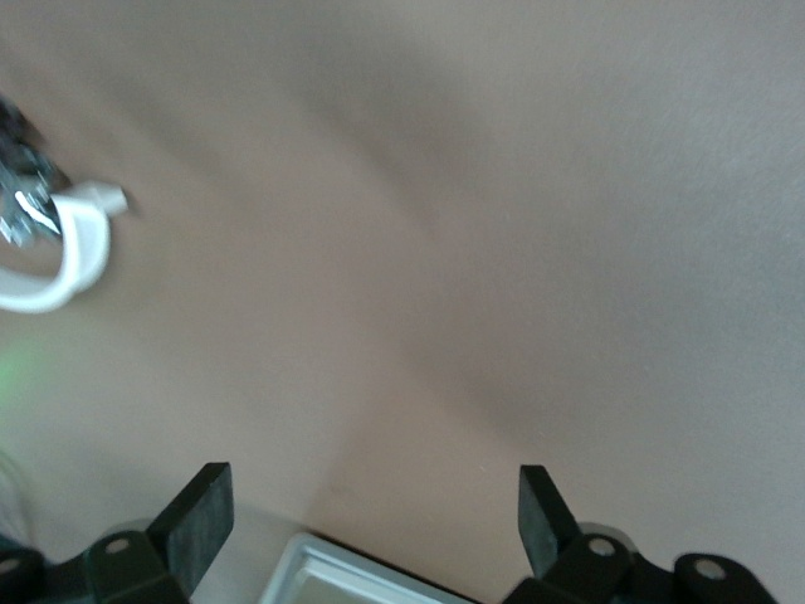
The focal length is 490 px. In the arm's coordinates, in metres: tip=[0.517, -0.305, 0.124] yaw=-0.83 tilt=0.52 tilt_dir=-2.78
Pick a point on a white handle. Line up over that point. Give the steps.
White handle: pixel (84, 206)
Where the gripper would land: (434, 293)
Gap right in the image ≈ -0.190 m
Gap up in the image ≈ 0.048 m
Image right, in the arm's axes = (cos(yaw), sin(yaw)) = (cos(-0.83), sin(-0.83)) = (0.675, -0.738)
Image up, in the arm's axes = (-sin(yaw), cos(yaw)) = (0.738, 0.675)
Move = gap right · image right + gap up · image up = -0.190 · (0.675, -0.738) + 0.048 · (0.738, 0.675) = (-0.093, 0.173) m
New position = tip + move = (0.517, -0.305) + (-0.093, 0.173) = (0.424, -0.132) m
Length of the move = √((-0.093)² + 0.173²) = 0.196 m
Lined up before the move (within 0.02 m)? 0.196 ≥ 0.02, so no
